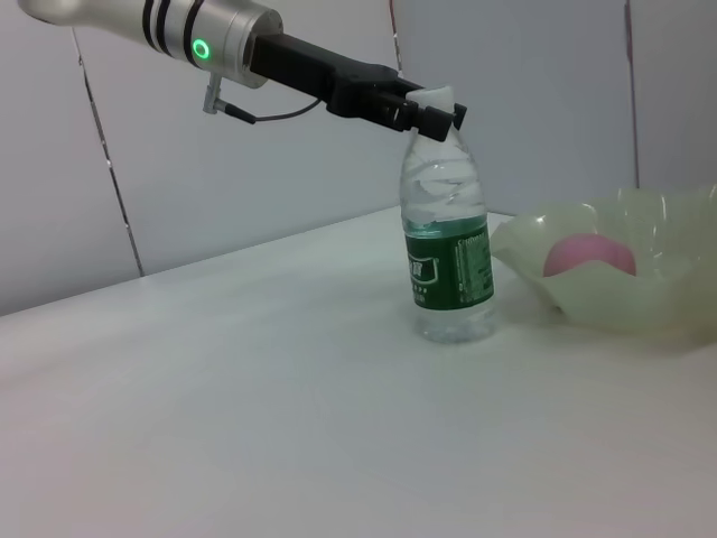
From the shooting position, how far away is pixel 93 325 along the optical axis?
26.79 inches

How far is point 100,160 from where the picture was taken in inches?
31.72

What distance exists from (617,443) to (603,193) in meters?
0.390

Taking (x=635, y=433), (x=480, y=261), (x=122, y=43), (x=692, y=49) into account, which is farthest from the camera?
(x=122, y=43)

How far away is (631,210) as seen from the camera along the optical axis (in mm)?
589

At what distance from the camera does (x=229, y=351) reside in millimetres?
552

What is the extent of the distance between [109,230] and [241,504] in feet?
1.854

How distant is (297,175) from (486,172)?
0.254 m

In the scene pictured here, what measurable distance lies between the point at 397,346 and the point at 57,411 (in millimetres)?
251

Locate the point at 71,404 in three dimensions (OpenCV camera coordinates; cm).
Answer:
(-21.7, 9.8, 50.5)

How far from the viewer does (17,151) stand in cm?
76.6

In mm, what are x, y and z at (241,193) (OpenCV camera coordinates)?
(-163, -101, 889)

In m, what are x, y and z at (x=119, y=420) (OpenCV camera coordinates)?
(-0.168, 0.102, 0.465)

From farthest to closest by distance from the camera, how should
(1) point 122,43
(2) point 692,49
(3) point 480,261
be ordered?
(1) point 122,43
(2) point 692,49
(3) point 480,261

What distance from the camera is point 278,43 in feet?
1.562

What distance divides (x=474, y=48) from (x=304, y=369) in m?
0.476

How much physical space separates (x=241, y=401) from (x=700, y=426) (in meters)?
0.278

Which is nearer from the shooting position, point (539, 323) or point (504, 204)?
point (539, 323)

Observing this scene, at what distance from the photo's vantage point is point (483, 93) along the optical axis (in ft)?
2.628

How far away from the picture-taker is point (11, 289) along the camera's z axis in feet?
2.600

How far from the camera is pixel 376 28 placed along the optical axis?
0.918 metres

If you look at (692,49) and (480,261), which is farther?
(692,49)

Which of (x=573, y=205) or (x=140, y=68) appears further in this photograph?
(x=140, y=68)
